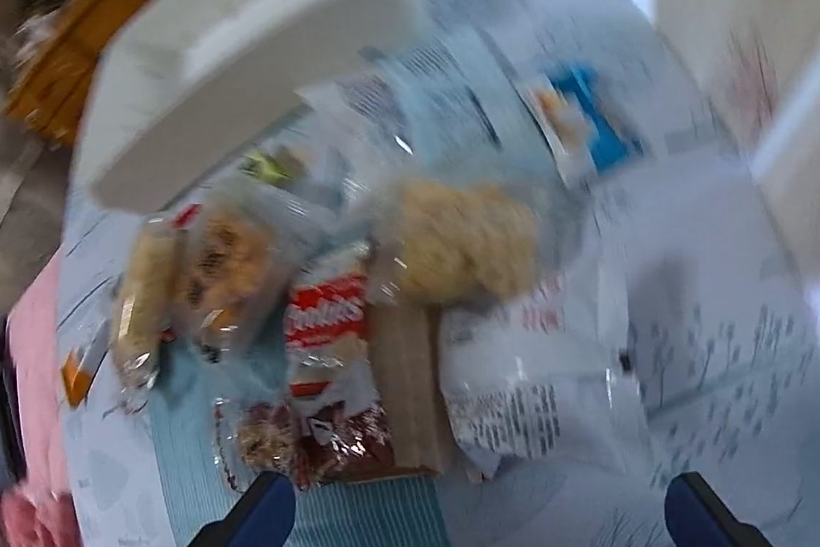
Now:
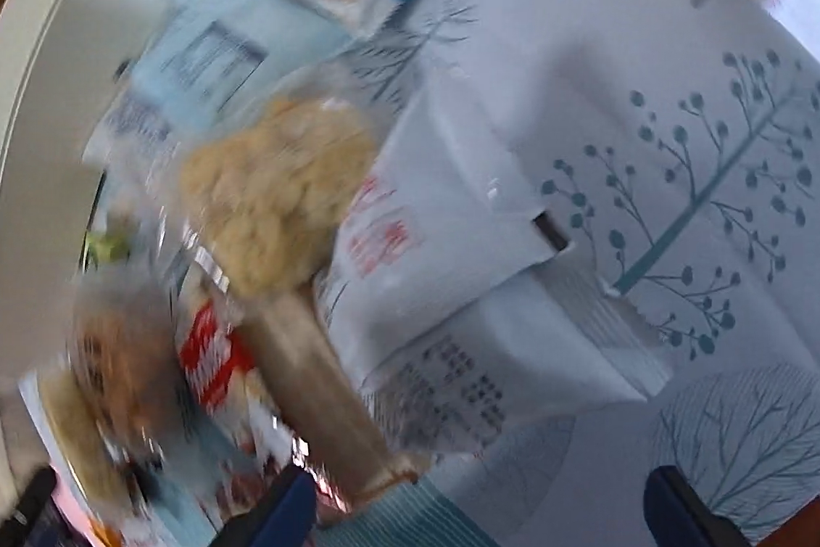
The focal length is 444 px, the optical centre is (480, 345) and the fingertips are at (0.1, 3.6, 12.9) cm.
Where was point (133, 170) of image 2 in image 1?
[343, 140]
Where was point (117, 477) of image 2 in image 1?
[155, 339]
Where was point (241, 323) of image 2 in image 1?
[383, 305]
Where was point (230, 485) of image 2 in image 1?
[277, 409]
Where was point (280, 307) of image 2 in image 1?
[407, 311]
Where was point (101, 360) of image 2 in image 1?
[228, 252]
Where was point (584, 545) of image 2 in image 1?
out of view
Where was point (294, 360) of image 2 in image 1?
[399, 350]
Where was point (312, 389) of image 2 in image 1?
[399, 377]
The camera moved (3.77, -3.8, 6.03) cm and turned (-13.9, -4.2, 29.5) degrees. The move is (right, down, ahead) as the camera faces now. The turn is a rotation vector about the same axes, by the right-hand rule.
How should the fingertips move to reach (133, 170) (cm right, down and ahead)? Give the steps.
Same point in image 1: (343, 140)
Lens distortion: too large to triangulate
Estimated depth ≈ 15.0 cm
Right of the camera ≈ -16.4 cm
Down from the camera ≈ -8.3 cm
From the fingertips = (right, down, depth) - fingertips = (-16.4, -8.3, 15.0) - (0.1, 3.6, 12.9) = (-16.5, -11.9, 2.1) cm
Is that point where the fingertips would close? no
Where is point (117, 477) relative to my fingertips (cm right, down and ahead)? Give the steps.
Same point in image 1: (155, 339)
Lens distortion: too large to triangulate
Estimated depth ≈ 19.3 cm
Right of the camera ≈ -22.0 cm
Down from the camera ≈ 8.0 cm
From the fingertips = (right, down, depth) - fingertips = (-22.0, 8.0, 19.3) - (0.1, 3.6, 12.9) = (-22.1, 4.4, 6.4) cm
Is that point where the fingertips would close? no
